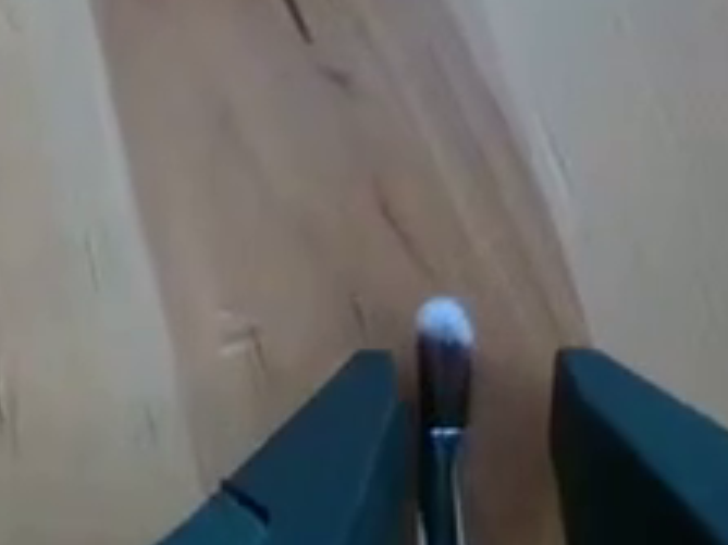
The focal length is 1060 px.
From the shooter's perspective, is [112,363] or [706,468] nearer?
[706,468]

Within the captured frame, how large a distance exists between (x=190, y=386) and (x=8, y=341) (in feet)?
0.069

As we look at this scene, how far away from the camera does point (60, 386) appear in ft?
0.381

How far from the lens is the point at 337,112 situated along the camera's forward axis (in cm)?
11.9

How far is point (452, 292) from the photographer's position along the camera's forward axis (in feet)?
0.377

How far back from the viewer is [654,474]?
76mm

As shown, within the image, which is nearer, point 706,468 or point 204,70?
point 706,468

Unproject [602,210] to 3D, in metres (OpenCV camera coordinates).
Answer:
(0.026, -0.007, 0.115)

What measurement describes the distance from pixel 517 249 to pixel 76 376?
5.0 cm

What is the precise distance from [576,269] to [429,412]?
2.2 cm

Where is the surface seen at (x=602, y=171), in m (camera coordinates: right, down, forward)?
(0.027, -0.011, 0.116)

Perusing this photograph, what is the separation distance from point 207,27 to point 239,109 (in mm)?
11

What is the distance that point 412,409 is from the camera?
0.372ft

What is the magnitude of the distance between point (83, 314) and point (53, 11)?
3.7 cm

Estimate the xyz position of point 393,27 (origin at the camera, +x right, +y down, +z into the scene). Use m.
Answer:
(0.003, -0.028, 0.120)

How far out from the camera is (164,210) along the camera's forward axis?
0.390ft

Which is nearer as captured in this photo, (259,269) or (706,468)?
(706,468)

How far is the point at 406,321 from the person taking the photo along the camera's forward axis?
11.5 cm

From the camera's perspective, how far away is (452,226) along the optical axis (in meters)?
0.116

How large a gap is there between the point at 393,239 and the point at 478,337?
0.56 inches

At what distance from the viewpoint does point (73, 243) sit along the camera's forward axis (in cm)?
11.9
